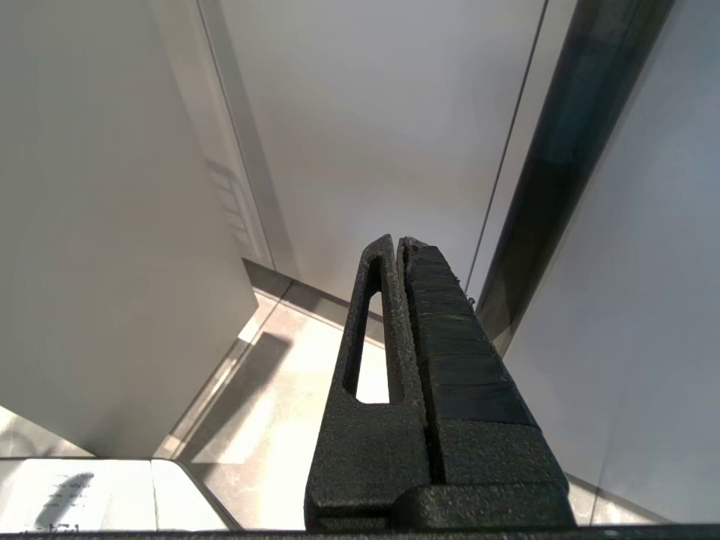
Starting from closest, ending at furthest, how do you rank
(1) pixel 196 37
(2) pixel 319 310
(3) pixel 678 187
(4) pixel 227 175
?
(3) pixel 678 187 → (1) pixel 196 37 → (4) pixel 227 175 → (2) pixel 319 310

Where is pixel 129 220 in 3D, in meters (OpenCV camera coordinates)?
(-0.216, -0.046, 0.452)

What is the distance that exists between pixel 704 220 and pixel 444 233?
0.251m

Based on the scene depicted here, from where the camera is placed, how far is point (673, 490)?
554 mm

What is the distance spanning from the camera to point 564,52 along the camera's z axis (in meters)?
0.333

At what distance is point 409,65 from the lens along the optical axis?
0.390 meters

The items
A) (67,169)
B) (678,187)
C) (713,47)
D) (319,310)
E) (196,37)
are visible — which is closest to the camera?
(713,47)

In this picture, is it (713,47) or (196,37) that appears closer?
(713,47)

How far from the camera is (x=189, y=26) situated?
0.476m

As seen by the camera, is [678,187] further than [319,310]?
No

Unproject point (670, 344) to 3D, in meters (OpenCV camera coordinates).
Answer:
(0.255, 0.061, 0.392)

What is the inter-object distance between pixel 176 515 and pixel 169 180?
33.4 centimetres

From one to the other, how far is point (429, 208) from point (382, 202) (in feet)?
0.185

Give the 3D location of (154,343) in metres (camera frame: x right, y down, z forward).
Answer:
(-0.238, 0.086, 0.557)

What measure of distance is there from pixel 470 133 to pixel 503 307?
20.9cm

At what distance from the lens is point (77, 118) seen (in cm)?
36.6

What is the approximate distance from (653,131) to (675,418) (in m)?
0.319

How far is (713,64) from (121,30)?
394 mm

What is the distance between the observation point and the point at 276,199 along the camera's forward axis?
0.634 metres

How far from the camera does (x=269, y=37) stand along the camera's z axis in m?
0.438

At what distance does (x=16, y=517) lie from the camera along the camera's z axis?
47.4 cm

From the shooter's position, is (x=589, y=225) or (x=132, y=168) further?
(x=132, y=168)

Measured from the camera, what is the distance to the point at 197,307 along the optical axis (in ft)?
2.012
